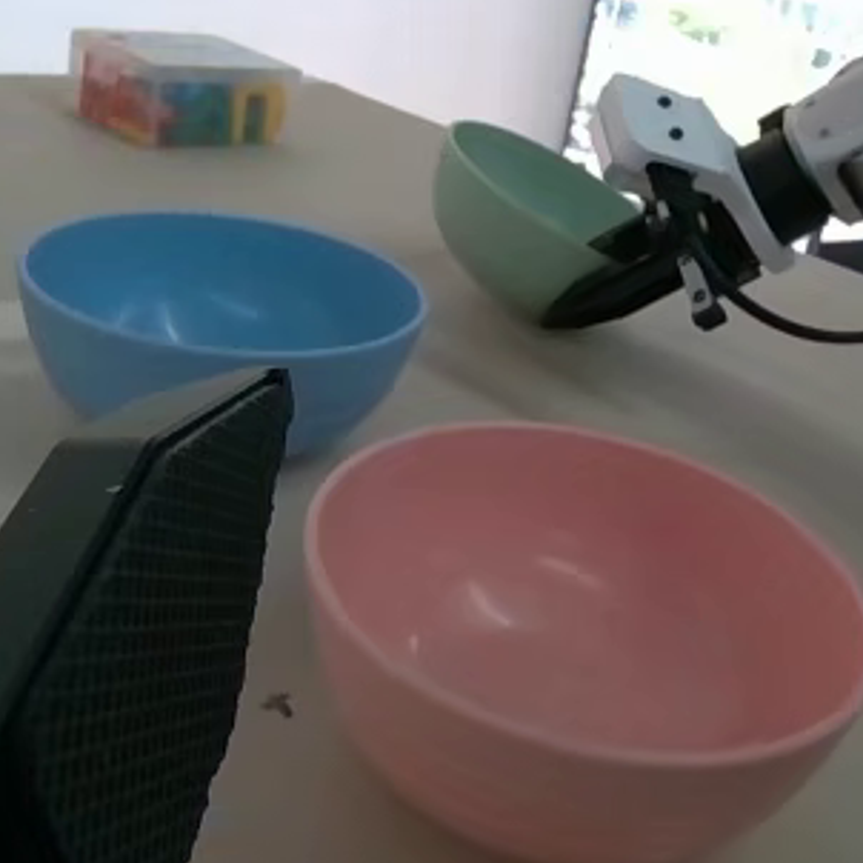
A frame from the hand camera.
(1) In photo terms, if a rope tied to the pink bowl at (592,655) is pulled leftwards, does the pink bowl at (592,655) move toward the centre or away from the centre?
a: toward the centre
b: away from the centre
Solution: a
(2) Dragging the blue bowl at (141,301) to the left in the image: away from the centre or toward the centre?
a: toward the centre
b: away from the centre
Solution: b
